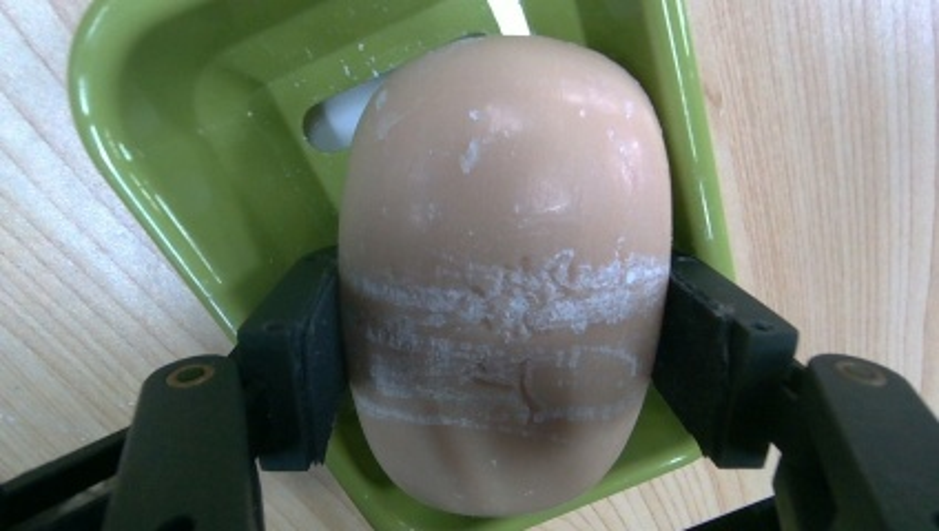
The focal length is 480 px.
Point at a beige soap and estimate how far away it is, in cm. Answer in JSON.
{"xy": [506, 215], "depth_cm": 6.8}
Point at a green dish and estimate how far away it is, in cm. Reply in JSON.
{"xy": [200, 76], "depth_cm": 9.1}
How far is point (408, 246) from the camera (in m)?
0.072
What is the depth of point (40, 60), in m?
0.098
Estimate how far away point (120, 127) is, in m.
0.073
